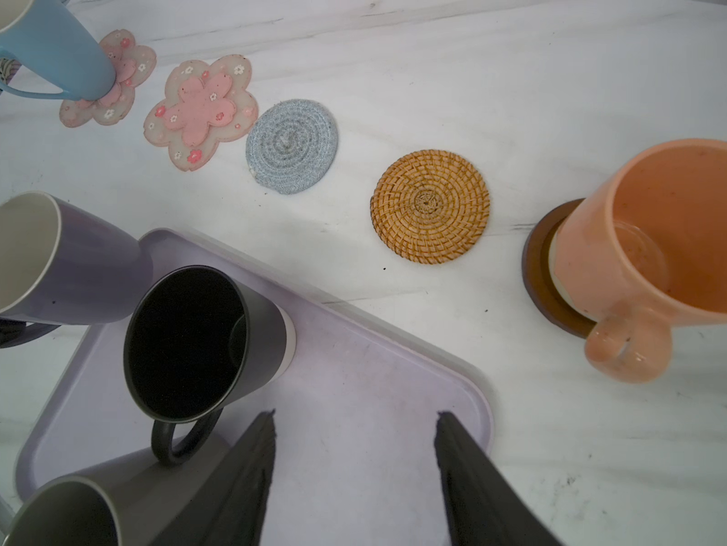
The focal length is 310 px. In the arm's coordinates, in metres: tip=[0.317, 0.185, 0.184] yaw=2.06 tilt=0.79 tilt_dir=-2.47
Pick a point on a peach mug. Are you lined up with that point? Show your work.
Peach mug: pixel (684, 245)
Where the gripper would land if lowered straight down: (392, 394)
Gap right in the image ≈ 0.204 m
Gap up in the image ≈ 0.094 m
Image right, in the arm's axes = (cos(yaw), sin(yaw)) = (cos(2.06), sin(2.06)) = (-0.470, 0.883)
Image up, in the arm's axes = (-sin(yaw), cos(yaw)) = (-0.883, -0.470)
Move = gap right × image right + gap up × image up = 0.204 × (-0.470, 0.883) + 0.094 × (-0.883, -0.470) = (-0.179, 0.136) m
Goal = tip + move = (0.317, 0.185) + (-0.179, 0.136) = (0.138, 0.321) m
Distance to move = √((-0.179)² + 0.136²) = 0.225 m
Lined up (within 0.02 m)? 0.225 ≥ 0.02, so no
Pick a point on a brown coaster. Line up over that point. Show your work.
Brown coaster: pixel (537, 265)
Where the gripper would land if lowered straight down: (392, 394)
Gap right in the image ≈ 0.121 m
Gap up in the image ≈ 0.094 m
Image right, in the arm's axes = (cos(yaw), sin(yaw)) = (cos(2.06), sin(2.06)) = (-0.470, 0.883)
Image up, in the arm's axes = (-sin(yaw), cos(yaw)) = (-0.883, -0.470)
Move = gap right × image right + gap up × image up = 0.121 × (-0.470, 0.883) + 0.094 × (-0.883, -0.470) = (-0.140, 0.063) m
Goal = tip + move = (0.317, 0.185) + (-0.140, 0.063) = (0.177, 0.248) m
Distance to move = √((-0.140)² + 0.063²) = 0.154 m
Lined up before the move (within 0.02 m)? 0.154 ≥ 0.02, so no
